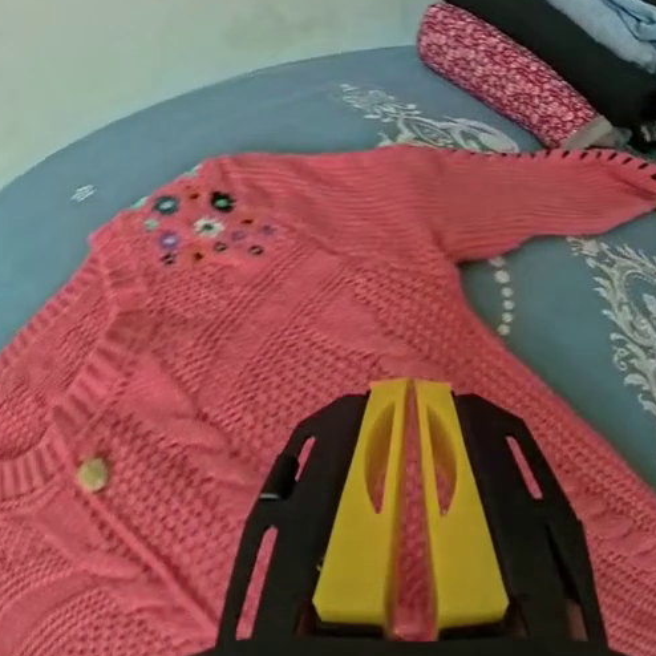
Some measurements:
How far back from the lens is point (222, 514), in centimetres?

about 20.1 cm

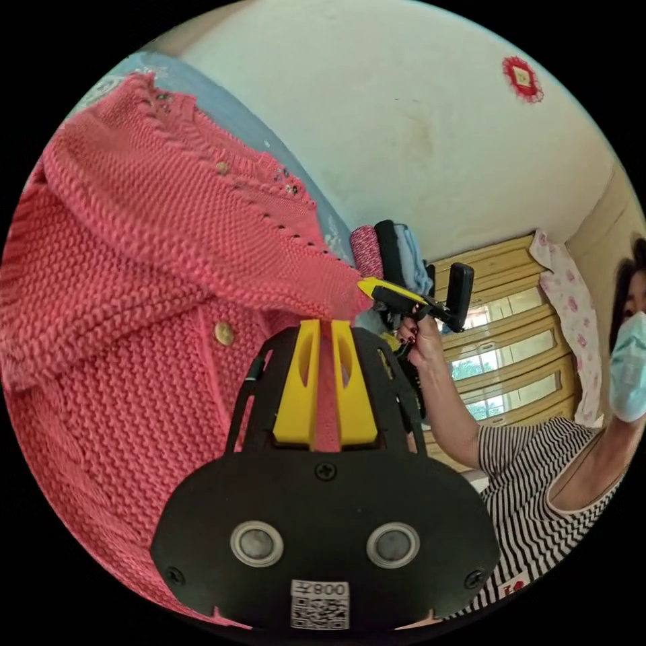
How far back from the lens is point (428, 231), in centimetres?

about 112.7 cm

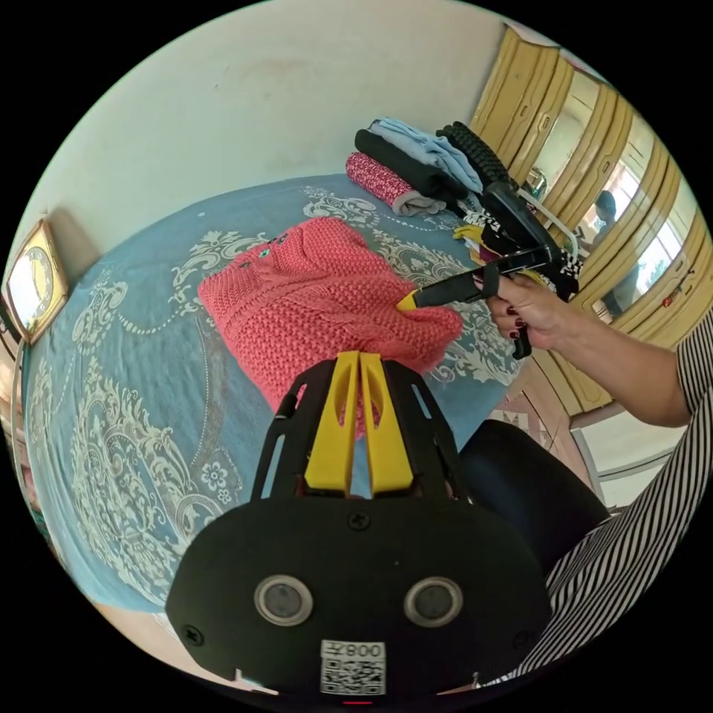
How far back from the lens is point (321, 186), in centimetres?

about 62.2 cm

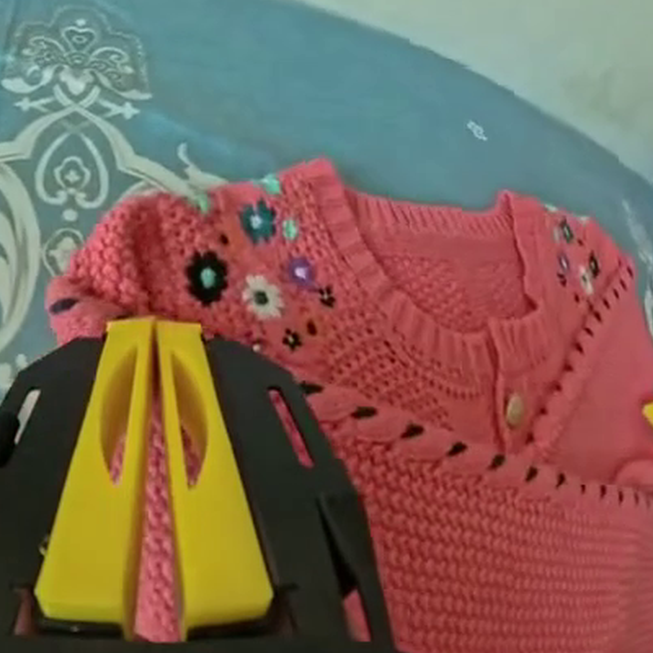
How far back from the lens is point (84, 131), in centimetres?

about 24.4 cm

